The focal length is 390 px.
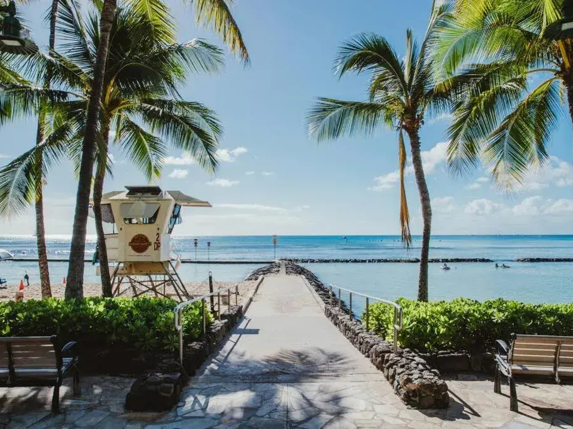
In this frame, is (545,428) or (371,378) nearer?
(545,428)

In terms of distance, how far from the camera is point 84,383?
4997 mm

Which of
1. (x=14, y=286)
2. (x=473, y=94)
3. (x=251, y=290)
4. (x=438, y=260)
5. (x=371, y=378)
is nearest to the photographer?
(x=371, y=378)

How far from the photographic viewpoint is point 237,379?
17.4 ft

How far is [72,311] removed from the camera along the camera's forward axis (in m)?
5.69

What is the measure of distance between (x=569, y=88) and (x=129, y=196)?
39.6ft

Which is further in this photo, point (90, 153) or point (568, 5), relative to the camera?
point (90, 153)

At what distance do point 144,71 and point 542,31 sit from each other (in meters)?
7.91

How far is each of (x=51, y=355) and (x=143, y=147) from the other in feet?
30.1

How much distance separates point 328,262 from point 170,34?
164 feet

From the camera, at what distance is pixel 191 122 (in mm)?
10822

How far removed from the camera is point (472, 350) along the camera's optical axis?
5.68 metres

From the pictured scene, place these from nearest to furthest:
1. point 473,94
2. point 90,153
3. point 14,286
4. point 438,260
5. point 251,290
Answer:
point 90,153
point 473,94
point 251,290
point 14,286
point 438,260

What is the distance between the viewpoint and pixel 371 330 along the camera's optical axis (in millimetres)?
7684

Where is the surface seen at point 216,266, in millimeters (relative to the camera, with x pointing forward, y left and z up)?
(49415, 8826, -6598)

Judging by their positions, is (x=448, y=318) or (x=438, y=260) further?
(x=438, y=260)

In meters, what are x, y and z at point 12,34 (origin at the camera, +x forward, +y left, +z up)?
(6.02, 4.22, 2.78)

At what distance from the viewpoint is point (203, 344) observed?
6.23m

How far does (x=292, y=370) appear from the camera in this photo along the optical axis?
5699mm

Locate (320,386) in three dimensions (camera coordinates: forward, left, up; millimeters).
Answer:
(4923, -427, -2168)

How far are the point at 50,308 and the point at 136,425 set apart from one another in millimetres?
2902

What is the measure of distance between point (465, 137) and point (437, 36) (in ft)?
8.27

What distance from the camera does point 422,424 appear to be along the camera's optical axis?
3.83 m
